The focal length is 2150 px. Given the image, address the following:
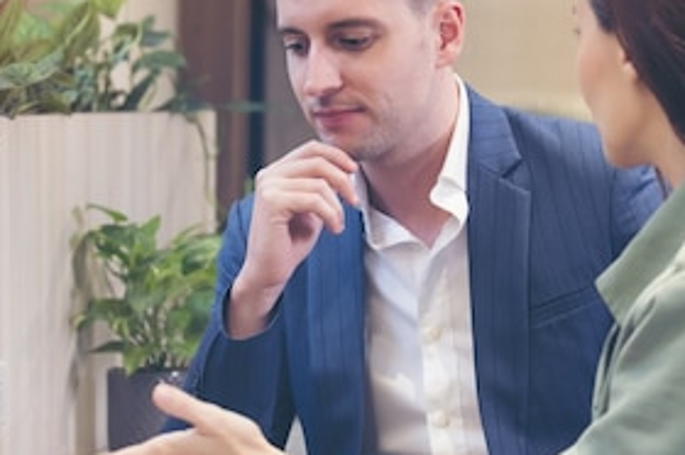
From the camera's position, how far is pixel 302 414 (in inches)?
93.4

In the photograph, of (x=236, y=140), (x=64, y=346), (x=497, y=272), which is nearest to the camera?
(x=497, y=272)

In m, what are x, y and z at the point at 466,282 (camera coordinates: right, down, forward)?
(0.14, 0.06, 2.44)

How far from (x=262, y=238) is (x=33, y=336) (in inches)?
21.0

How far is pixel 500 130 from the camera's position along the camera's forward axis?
251 centimetres

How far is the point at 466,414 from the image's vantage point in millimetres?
2374

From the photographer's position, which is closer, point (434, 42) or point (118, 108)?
point (434, 42)

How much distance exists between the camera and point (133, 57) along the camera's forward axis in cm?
346

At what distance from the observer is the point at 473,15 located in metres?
3.47

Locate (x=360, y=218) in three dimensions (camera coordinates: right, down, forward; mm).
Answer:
(21, -10, 2452)

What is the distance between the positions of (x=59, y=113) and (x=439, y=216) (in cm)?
60

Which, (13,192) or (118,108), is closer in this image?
(13,192)

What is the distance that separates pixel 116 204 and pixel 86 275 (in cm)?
15

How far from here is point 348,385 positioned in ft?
7.69

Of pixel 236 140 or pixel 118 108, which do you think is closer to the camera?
pixel 118 108

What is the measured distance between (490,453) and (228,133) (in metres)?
1.51

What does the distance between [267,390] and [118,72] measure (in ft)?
3.75

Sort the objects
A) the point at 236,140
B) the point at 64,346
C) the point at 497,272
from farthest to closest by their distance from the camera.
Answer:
the point at 236,140 → the point at 64,346 → the point at 497,272

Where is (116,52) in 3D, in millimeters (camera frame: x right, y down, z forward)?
(-326, -252, 3092)

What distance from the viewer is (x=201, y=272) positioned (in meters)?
2.91

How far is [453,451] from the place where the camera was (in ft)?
7.73

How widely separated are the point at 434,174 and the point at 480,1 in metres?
1.02

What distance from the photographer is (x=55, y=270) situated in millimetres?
2785
